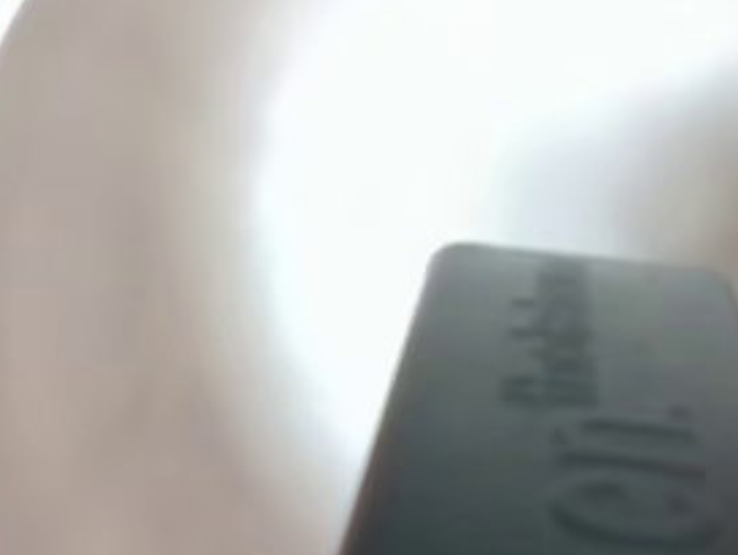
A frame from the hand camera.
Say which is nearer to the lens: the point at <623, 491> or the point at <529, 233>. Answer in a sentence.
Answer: The point at <623, 491> is nearer the lens.
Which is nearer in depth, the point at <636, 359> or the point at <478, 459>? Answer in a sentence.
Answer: The point at <478, 459> is closest.
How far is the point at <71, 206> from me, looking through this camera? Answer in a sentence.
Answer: It's roughly 9.0 inches from the lens.
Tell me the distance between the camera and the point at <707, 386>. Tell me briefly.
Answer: Estimated at 5.2 inches.
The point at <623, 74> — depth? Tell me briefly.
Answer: 10.2 inches, roughly.
